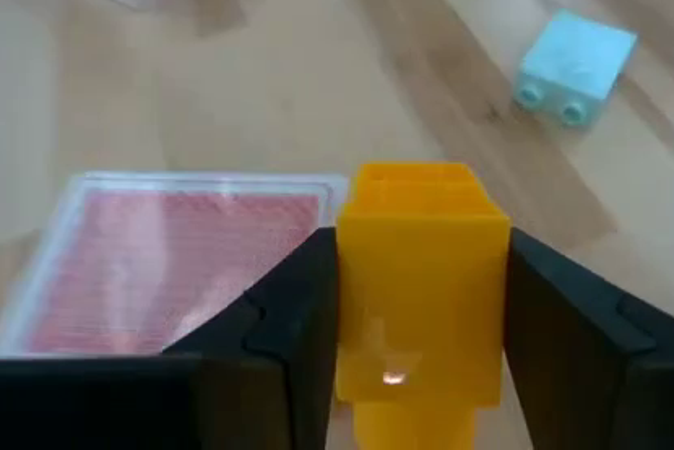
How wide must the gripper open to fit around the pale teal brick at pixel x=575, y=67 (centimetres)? 3.4
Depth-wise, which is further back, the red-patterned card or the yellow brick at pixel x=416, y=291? red-patterned card
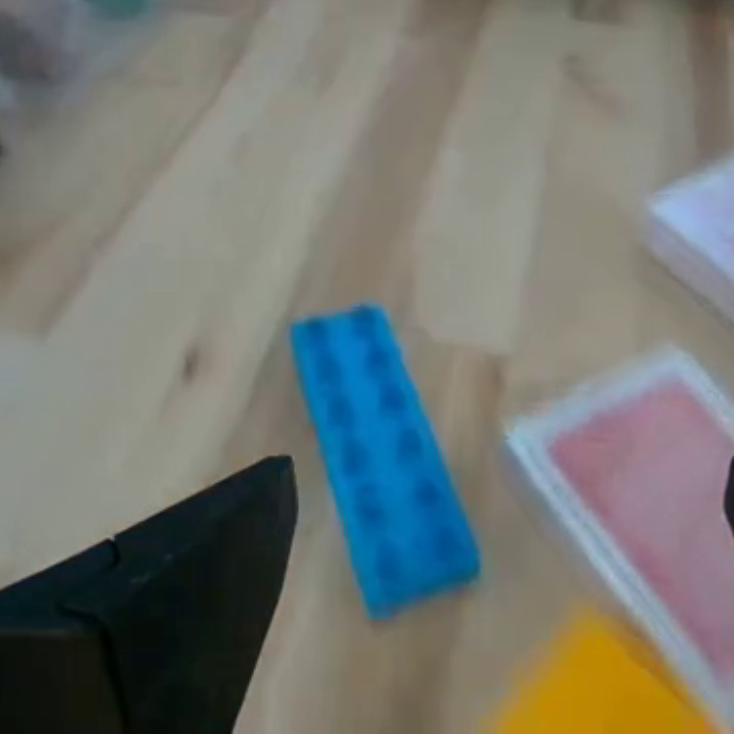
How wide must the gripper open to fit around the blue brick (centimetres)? 3.1
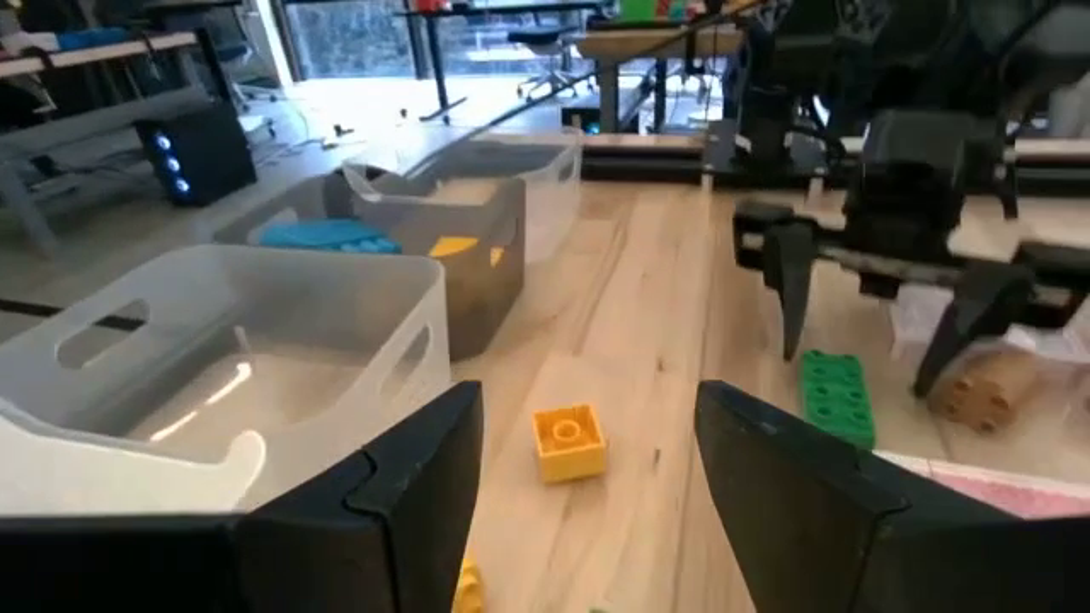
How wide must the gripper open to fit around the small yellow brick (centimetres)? 3.4
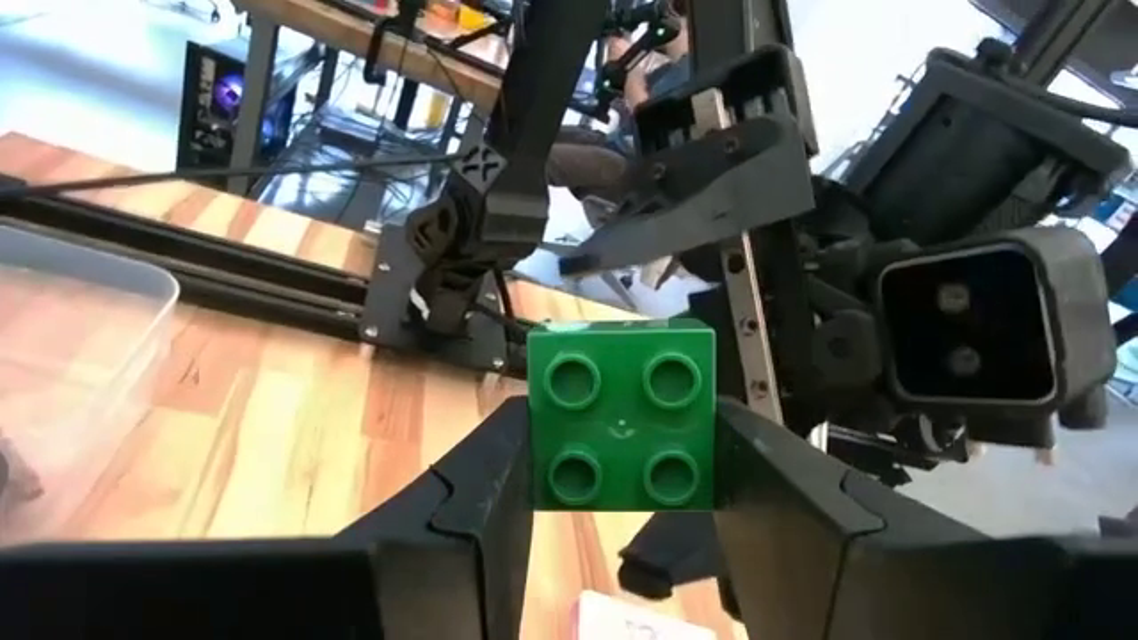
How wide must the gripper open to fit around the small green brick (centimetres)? 3.1
